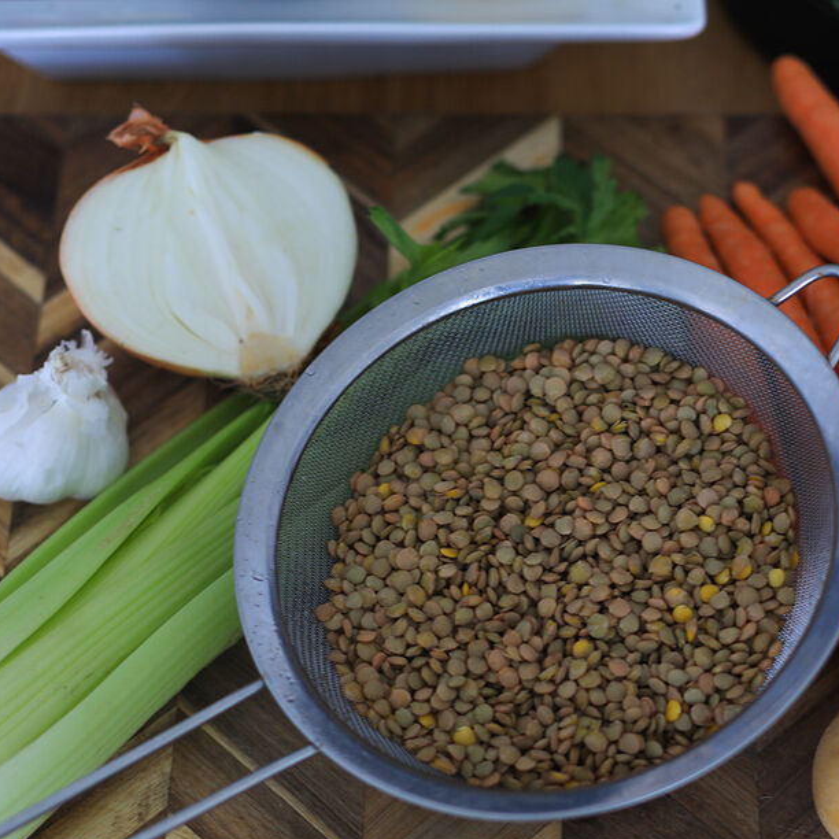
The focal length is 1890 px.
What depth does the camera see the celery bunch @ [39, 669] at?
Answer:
55.8 centimetres
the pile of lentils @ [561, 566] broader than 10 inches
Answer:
no
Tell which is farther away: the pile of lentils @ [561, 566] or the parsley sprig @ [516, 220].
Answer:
the parsley sprig
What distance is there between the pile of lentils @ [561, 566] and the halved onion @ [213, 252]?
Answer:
15.2 centimetres
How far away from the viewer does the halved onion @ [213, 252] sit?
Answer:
59.2 centimetres
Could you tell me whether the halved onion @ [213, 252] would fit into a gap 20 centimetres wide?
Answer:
yes
